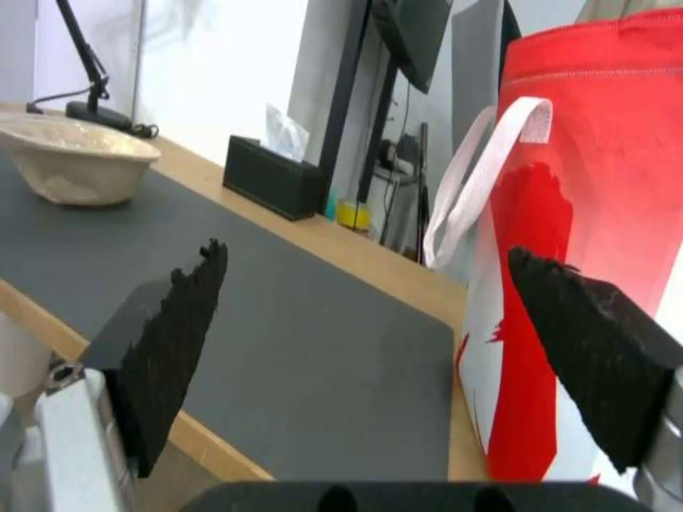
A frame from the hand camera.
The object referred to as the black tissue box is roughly 0.25 m long.
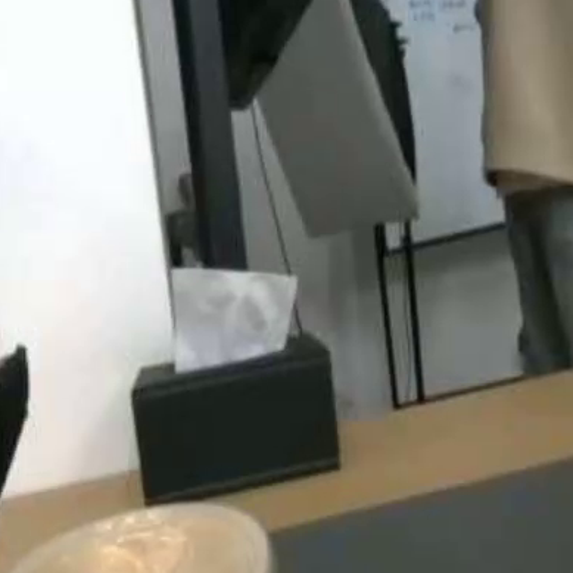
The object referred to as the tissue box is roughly 0.20 m long.
